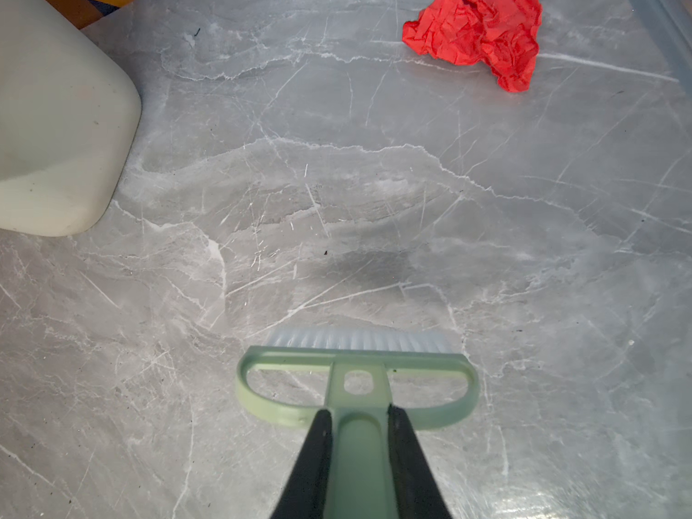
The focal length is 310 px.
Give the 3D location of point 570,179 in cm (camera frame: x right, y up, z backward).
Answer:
(15.9, 5.3, -20.9)

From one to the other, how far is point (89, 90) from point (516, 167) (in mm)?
372

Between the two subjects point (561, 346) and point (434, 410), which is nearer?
point (434, 410)

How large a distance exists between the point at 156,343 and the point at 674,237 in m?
0.39

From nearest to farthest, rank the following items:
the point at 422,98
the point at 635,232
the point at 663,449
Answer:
the point at 663,449
the point at 635,232
the point at 422,98

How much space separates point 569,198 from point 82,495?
1.445 ft

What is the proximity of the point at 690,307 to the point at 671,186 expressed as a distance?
7.3 centimetres

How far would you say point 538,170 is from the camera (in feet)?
0.71

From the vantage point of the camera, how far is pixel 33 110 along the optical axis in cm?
24.9

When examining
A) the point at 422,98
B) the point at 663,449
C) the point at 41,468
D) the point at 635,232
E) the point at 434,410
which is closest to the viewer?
the point at 434,410

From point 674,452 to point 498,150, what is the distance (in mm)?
200

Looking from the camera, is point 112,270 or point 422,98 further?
point 112,270

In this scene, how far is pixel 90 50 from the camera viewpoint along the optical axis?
0.29 m

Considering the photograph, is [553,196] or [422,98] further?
[422,98]

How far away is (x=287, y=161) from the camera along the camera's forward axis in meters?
0.28

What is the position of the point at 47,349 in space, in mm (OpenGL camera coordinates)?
(-287, -81, -314)

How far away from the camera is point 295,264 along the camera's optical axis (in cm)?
25.6

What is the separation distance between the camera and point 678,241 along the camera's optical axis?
185 mm

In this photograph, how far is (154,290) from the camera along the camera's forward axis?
0.957 ft

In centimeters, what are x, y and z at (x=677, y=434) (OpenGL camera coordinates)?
(18.8, -9.3, -17.1)

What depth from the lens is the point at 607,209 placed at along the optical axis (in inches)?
7.84

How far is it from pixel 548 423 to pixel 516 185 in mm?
148

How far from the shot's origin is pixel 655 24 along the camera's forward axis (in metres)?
0.21
